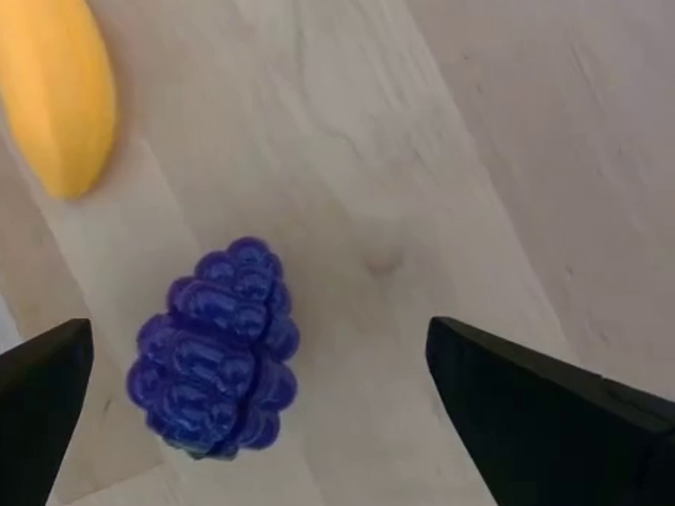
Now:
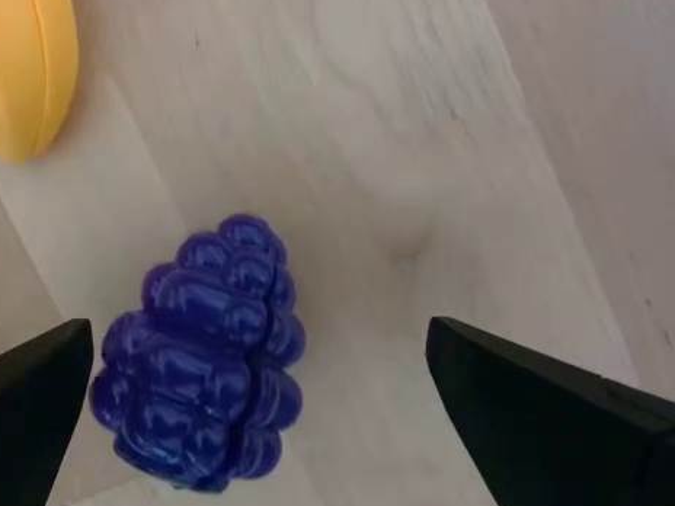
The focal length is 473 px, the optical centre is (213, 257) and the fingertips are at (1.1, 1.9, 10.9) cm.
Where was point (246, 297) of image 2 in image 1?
[250, 301]
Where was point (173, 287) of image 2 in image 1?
[193, 294]
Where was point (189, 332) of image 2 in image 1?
[206, 328]
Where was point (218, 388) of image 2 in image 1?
[229, 372]
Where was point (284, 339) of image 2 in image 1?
[281, 335]
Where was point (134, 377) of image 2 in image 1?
[162, 365]
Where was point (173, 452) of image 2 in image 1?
[194, 422]
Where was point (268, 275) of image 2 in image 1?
[267, 284]
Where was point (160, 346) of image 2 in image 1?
[183, 340]
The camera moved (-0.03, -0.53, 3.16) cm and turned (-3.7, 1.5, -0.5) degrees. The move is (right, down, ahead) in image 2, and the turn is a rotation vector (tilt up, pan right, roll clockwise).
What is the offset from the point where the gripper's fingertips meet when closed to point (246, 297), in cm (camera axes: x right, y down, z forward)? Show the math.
In image 1: (250, 301)
Lens distortion: small
With the camera's turn undone = (250, 301) rotated by (3.7, -1.5, 0.5) degrees = (237, 271)
Parallax in y = 271 - 297 = -26 px
Pixels from centre = 271 - 257 = 14 px
Depth = (focal length * move down - pixels from centre * move ahead) / parallax = (473 * (-0.53) - 14 * 3.16) / (-26) = (-250.69 - 44.24) / (-26) = -294.93 / (-26) = 11.3 cm
Right of the camera = (x - centre x) * depth / focal length = (246 - 213) * 11.3 / 473 = 0.8 cm
Down from the camera = (y - centre y) * depth / focal length = (297 - 257) * 11.3 / 473 = 1.0 cm
Offset = (right, down, depth) - fingertips = (0.8, 1.0, 11.3) - (1.1, 1.9, 10.9) = (-0.3, -0.9, 0.4) cm
Between the fingers? maybe
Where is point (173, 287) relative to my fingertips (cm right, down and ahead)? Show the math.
In image 1: (193, 294)
Lens distortion: small
With the camera's turn undone = (193, 294) rotated by (3.7, -1.5, 0.5) degrees = (180, 263)
Parallax in y = 263 - 287 = -24 px
Pixels from centre = 263 - 257 = 6 px
Depth = (focal length * move down - pixels from centre * move ahead) / parallax = (473 * (-0.53) - 6 * 3.16) / (-24) = (-250.69 - 18.96) / (-24) = -269.65 / (-24) = 11.2 cm
Right of the camera = (x - centre x) * depth / focal length = (173 - 213) * 11.2 / 473 = -0.9 cm
Down from the camera = (y - centre y) * depth / focal length = (287 - 257) * 11.2 / 473 = 0.7 cm
Offset = (right, down, depth) - fingertips = (-0.9, 0.7, 11.2) - (1.1, 1.9, 10.9) = (-2.0, -1.2, 0.3) cm
Between the fingers? maybe
